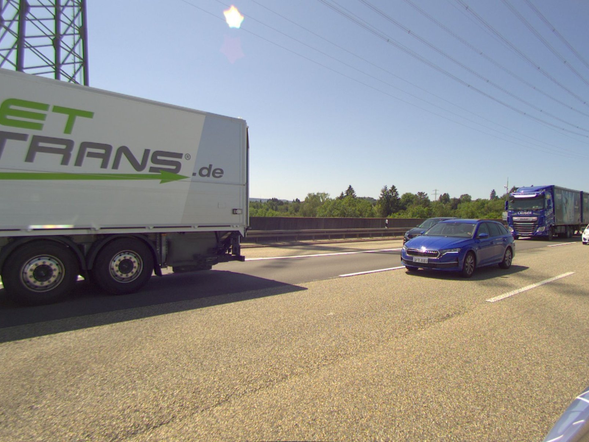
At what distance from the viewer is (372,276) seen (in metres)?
9.19

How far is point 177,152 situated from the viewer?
7.51m

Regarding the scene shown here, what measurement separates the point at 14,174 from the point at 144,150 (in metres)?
2.07

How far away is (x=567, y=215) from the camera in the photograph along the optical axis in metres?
28.6

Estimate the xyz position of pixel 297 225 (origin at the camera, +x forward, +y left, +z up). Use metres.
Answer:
(21.48, -0.18, -0.26)

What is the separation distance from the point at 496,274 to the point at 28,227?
33.9 feet

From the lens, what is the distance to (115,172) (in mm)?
6716

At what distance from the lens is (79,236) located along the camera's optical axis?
677 centimetres

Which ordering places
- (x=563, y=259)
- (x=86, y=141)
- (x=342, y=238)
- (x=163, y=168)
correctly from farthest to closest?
1. (x=342, y=238)
2. (x=563, y=259)
3. (x=163, y=168)
4. (x=86, y=141)

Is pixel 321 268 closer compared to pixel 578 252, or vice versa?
pixel 321 268

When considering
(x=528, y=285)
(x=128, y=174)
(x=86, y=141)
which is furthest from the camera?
(x=528, y=285)

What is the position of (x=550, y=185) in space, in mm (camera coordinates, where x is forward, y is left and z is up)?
(26570, -18625, 2453)

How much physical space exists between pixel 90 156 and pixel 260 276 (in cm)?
454

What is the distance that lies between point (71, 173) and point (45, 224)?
907 mm

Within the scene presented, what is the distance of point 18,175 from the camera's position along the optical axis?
5.75 meters

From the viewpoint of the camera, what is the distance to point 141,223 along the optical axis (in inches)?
276

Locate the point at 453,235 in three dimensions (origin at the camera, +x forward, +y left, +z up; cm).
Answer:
(987, -430, -38)

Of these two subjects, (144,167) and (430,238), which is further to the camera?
(430,238)

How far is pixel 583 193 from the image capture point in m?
31.6

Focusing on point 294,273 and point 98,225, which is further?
point 294,273

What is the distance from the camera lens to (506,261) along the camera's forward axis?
1094cm

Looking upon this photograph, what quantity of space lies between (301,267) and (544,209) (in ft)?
75.1

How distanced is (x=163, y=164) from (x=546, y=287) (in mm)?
8456
